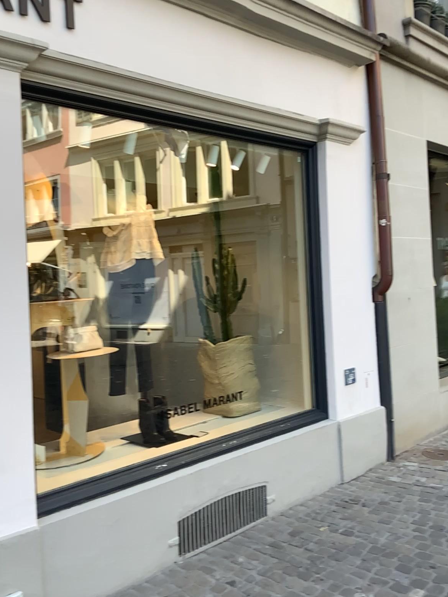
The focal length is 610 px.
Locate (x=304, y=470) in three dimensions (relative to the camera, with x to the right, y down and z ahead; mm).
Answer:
(550, 1176, 4235)

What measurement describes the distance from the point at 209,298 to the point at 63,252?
1167mm

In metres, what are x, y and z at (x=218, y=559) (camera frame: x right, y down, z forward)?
(-0.03, 1.41, 3.37)

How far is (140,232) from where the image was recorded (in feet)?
13.0

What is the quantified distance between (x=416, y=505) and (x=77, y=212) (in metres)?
2.99

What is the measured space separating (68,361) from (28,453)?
994 mm

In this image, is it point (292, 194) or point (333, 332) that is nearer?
point (333, 332)

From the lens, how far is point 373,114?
15.7 ft

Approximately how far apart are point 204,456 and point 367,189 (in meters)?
2.50

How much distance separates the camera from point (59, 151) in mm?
4116

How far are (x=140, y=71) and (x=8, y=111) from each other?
840mm

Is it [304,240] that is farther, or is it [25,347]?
[304,240]

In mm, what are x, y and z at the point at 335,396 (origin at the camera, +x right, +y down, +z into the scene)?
(824, 716, 4532)

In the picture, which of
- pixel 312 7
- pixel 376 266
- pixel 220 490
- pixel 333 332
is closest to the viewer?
pixel 220 490

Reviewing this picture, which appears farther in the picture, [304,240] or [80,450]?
[304,240]

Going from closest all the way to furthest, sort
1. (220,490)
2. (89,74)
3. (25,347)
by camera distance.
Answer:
(25,347)
(89,74)
(220,490)

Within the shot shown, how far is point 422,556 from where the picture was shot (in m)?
3.33

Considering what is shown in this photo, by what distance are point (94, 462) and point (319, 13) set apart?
322cm

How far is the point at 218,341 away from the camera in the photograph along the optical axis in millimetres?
4745

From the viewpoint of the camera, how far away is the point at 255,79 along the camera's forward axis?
12.9 ft

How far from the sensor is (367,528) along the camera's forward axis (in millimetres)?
3701

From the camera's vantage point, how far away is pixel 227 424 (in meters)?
4.29

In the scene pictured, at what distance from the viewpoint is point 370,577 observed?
124 inches
